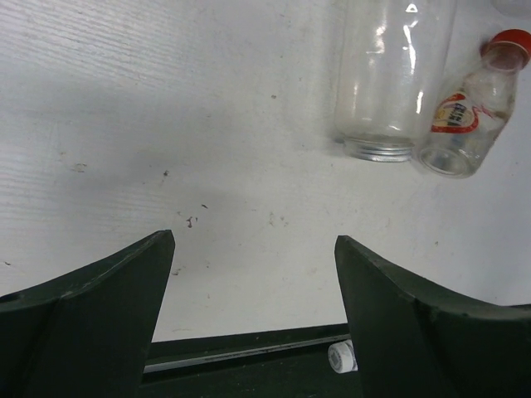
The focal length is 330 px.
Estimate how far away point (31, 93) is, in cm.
17.8
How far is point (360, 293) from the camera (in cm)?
10.9
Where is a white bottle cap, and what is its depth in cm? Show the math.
Location: (342, 356)
Edge pixels: (338, 343), (345, 372)
Apparent size = √((345 − 338)² + (372 − 343)²) = 30 px
True size ≈ 3.1 cm
Depth = focal length × true size ÷ apparent size = 330 × 3.1 ÷ 30 = 34.1 cm
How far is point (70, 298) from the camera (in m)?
0.07
